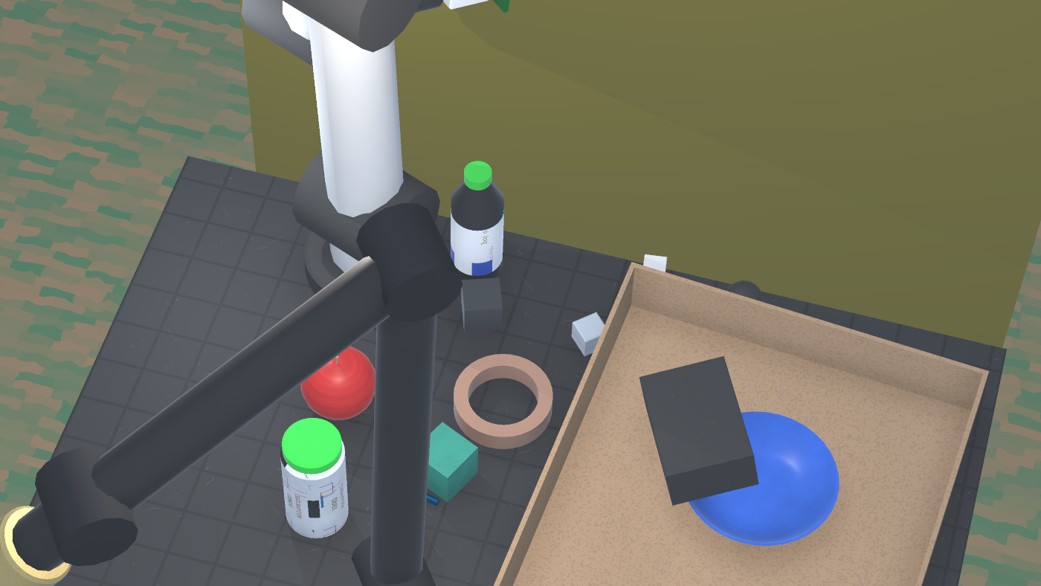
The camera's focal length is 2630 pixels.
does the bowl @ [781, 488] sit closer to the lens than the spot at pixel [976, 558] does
yes

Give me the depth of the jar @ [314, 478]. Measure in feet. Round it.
9 feet

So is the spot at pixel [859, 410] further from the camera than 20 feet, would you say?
no

